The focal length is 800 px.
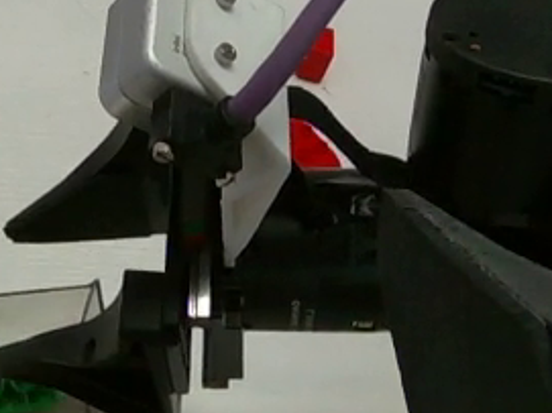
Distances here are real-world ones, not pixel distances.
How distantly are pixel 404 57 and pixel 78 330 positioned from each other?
47.4 centimetres

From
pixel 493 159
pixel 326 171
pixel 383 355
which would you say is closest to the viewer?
pixel 493 159

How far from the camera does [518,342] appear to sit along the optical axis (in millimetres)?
91

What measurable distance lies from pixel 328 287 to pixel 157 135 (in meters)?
0.089

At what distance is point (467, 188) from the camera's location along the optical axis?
23.8cm

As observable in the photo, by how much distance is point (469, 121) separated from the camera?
223 millimetres

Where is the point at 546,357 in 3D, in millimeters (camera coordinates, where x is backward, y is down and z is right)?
(-85, 15, 27)

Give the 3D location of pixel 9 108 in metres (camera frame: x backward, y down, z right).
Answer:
(-0.521, -0.066, -0.180)

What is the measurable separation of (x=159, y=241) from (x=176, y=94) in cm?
31.0

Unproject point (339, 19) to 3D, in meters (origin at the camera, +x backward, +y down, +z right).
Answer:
(-0.687, -0.162, 0.054)

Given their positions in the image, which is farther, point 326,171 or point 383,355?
point 383,355

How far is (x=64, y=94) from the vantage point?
543 millimetres

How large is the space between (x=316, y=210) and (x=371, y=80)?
0.407 metres

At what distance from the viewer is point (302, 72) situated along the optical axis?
0.622 meters

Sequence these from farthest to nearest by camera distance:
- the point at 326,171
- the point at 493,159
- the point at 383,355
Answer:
the point at 383,355 > the point at 326,171 > the point at 493,159

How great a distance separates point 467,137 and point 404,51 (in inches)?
18.82

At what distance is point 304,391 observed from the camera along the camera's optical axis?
1.549 ft

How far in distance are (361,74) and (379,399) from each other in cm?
27.6

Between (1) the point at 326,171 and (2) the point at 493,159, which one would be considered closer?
(2) the point at 493,159

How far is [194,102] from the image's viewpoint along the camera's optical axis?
199 millimetres

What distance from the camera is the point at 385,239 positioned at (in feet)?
0.485

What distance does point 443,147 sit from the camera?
0.772 feet
